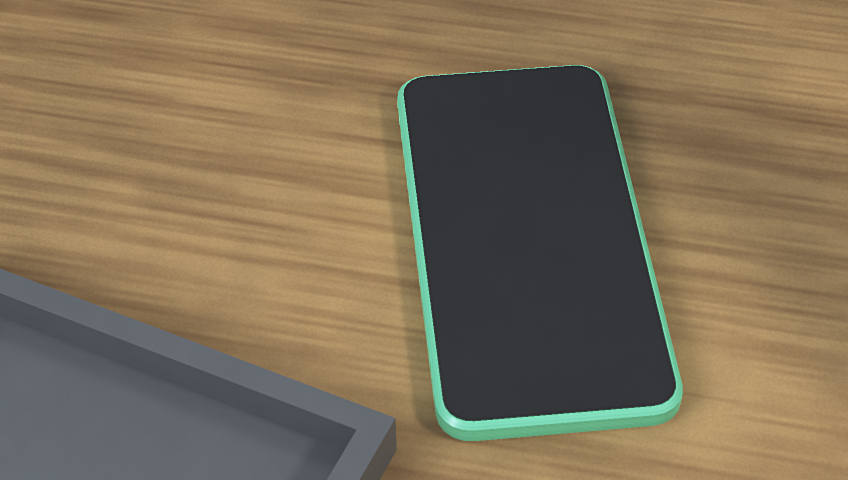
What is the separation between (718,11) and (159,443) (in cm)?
25.2

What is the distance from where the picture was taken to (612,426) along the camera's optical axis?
44.9 centimetres

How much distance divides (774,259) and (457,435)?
11.7 cm

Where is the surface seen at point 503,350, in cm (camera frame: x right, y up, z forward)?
(2.2, -3.1, 46.0)

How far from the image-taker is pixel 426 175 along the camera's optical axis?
19.91 inches

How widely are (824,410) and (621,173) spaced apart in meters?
0.10

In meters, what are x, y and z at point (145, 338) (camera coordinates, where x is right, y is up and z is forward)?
(-0.077, -0.027, 0.455)

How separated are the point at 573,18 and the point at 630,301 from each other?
13.4 cm

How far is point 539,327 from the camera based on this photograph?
465 mm

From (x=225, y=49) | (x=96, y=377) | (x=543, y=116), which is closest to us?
(x=96, y=377)

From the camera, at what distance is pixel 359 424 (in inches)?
17.14

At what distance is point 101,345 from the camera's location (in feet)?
1.52

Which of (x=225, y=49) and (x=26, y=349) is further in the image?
(x=225, y=49)

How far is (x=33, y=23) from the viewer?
568mm

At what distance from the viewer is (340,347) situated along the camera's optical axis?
0.47m

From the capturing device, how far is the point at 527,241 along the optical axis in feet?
1.60

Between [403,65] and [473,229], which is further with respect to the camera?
[403,65]

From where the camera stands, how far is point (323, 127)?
532 millimetres

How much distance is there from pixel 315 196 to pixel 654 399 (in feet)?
0.42

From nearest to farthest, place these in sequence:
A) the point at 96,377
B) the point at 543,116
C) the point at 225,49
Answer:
1. the point at 96,377
2. the point at 543,116
3. the point at 225,49

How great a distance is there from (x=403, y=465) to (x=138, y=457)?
72 mm

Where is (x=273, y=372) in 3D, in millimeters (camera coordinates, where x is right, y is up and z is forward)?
(-41, -36, 447)

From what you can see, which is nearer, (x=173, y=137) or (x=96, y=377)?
(x=96, y=377)
